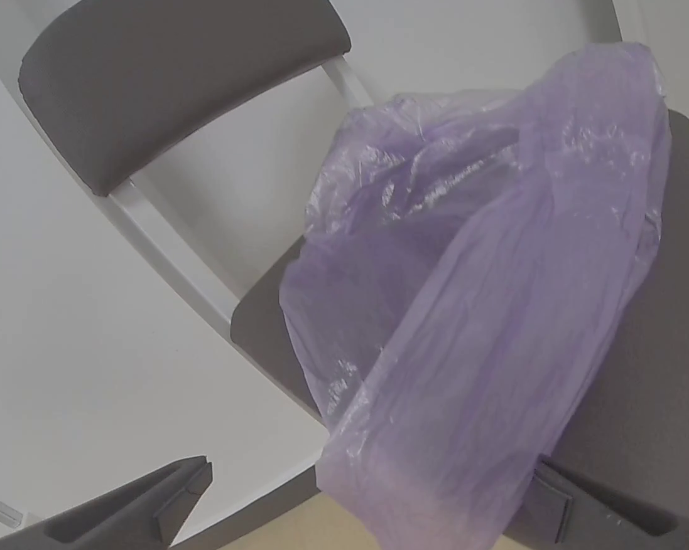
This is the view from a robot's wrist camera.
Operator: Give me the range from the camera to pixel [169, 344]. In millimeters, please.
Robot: 372 millimeters
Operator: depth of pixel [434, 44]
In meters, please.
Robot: 0.617 meters
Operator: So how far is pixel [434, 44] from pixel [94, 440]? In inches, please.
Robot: 38.2 inches
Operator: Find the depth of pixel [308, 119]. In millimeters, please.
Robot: 598 millimeters
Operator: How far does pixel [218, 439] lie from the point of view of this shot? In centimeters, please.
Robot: 44.8 centimeters
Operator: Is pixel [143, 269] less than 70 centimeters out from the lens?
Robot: yes
